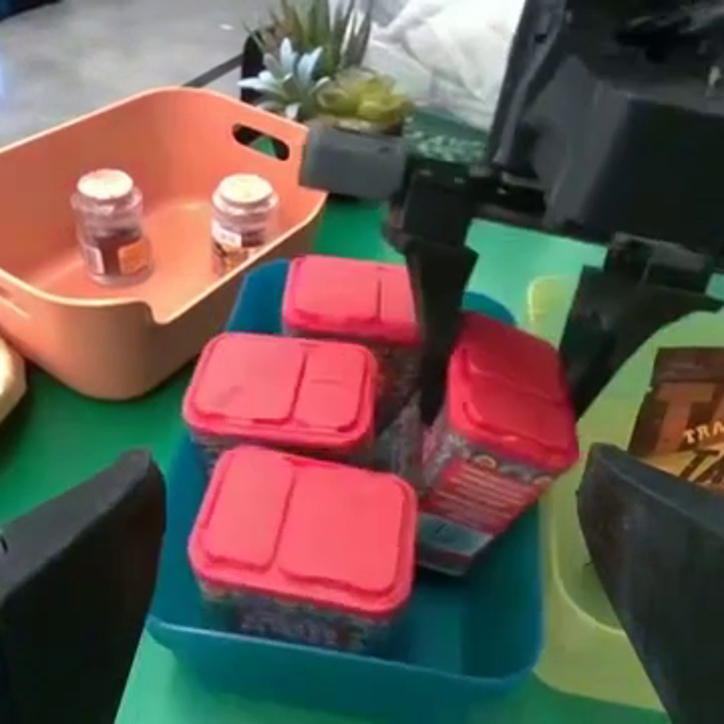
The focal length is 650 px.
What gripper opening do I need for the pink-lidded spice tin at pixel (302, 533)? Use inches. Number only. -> 2.6
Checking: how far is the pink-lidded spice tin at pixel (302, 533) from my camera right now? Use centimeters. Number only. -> 19.4
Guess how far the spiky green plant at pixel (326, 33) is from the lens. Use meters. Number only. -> 0.456
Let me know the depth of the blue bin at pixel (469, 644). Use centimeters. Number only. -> 24.9
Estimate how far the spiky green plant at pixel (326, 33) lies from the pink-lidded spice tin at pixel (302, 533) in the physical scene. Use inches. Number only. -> 15.2
